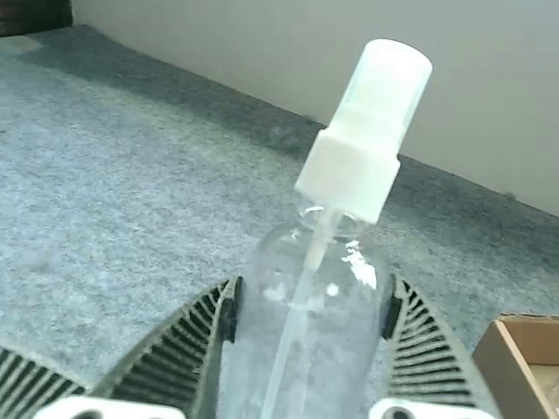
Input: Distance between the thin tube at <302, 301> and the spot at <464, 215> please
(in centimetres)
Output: 32 cm
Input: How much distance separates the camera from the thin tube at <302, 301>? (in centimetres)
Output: 10 cm
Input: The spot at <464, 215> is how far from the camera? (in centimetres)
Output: 38 cm
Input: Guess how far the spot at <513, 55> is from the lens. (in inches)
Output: 14 in
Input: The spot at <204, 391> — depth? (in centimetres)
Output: 8 cm
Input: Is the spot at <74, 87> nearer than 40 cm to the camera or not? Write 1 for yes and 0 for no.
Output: 0
